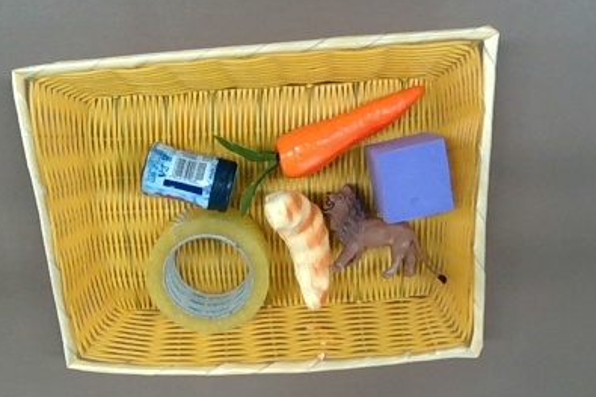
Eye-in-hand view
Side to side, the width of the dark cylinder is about 4.2 cm.
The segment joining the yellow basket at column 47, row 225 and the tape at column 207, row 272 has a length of 15.5 cm.
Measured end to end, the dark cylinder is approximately 7.9 cm.
